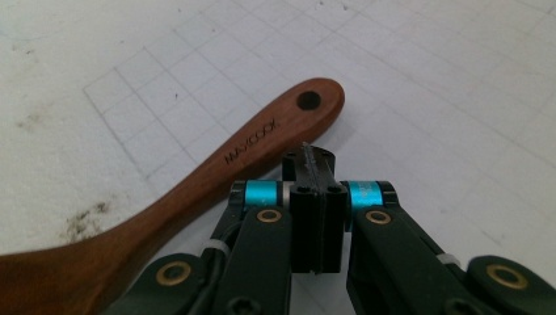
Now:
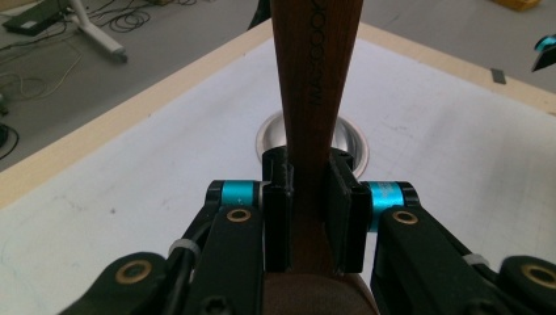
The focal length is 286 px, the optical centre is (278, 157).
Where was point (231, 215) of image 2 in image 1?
on the gripper
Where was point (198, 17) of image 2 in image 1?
out of view
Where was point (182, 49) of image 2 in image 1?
out of view
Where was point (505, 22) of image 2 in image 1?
out of view
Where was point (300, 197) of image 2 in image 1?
moved
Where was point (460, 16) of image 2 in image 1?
out of view
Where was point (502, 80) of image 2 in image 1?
out of view
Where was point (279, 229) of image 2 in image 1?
on the gripper
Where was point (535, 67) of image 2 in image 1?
out of view
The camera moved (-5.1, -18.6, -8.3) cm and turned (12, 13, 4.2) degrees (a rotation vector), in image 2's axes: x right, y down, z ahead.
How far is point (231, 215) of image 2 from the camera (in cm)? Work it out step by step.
Same point in image 1: it moves with the camera, so can't triangulate
Depth: about 6.9 cm
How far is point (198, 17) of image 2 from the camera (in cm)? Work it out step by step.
Same point in image 1: out of view, so can't triangulate
Depth: about 186.8 cm
